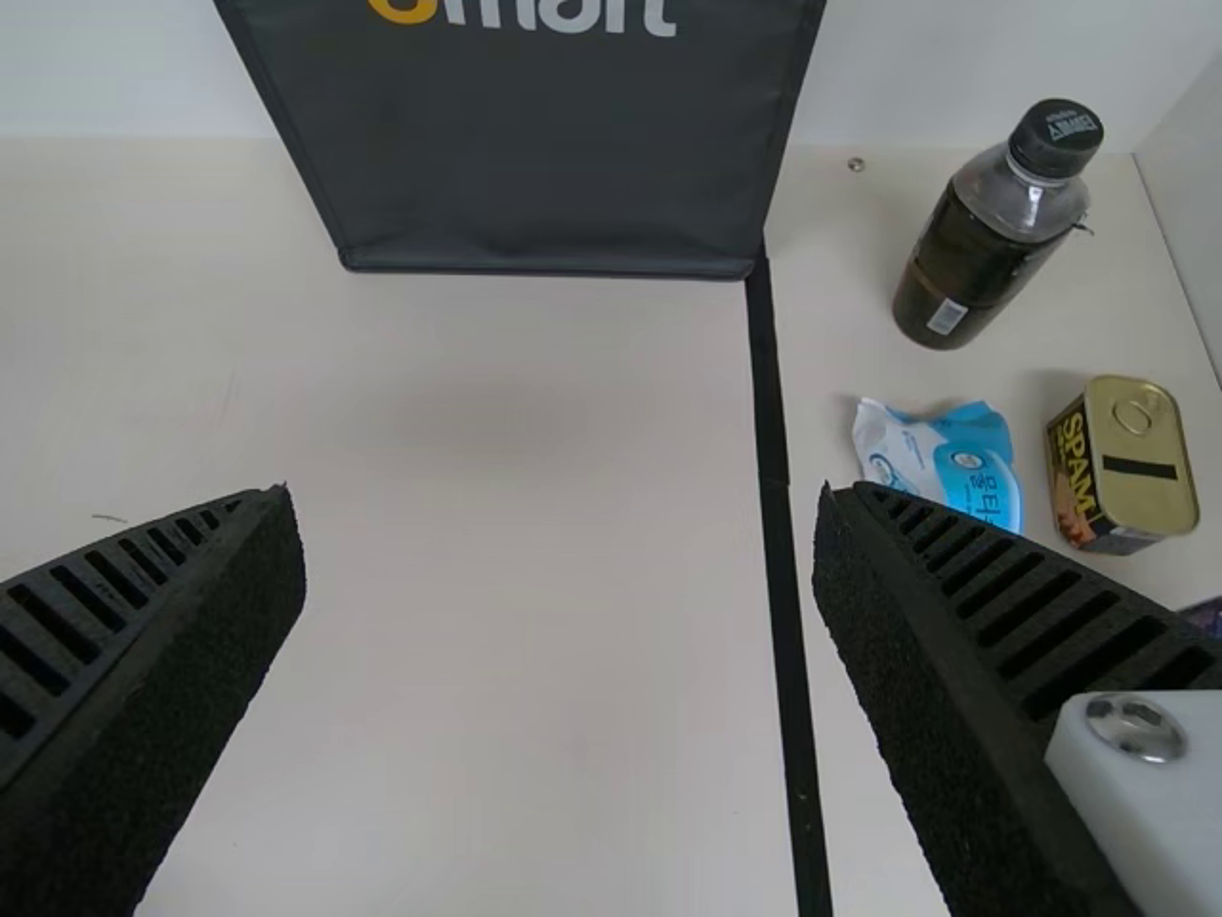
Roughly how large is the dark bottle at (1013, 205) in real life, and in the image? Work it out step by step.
Real size ≈ 16.9 cm
Edge pixels: (898, 324), (1097, 119)
Apparent size = √((1097 - 898)² + (324 - 119)²) = 286 px
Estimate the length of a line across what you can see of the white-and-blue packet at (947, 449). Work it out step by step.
Real size ≈ 9.7 cm
Edge pixels: (855, 417), (1017, 474)
Apparent size = √((1017 - 855)² + (474 - 417)²) = 172 px
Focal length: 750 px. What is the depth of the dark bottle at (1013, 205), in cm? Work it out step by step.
Depth = focal length × real size / apparent size = 750 × 16.9 / 286 = 44.3 cm
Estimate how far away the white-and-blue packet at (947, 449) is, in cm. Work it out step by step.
Depth = focal length × real size / apparent size = 750 × 9.7 / 172 = 42.3 cm
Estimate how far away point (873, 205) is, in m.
0.59
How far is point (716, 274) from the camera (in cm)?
54.3
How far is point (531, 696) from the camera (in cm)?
41.9
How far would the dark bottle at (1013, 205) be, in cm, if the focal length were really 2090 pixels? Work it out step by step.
Depth = focal length × real size / apparent size = 2090 × 16.9 / 286 = 123.5 cm
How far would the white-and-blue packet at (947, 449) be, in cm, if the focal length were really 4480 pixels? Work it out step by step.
Depth = focal length × real size / apparent size = 4480 × 9.7 / 172 = 252.7 cm
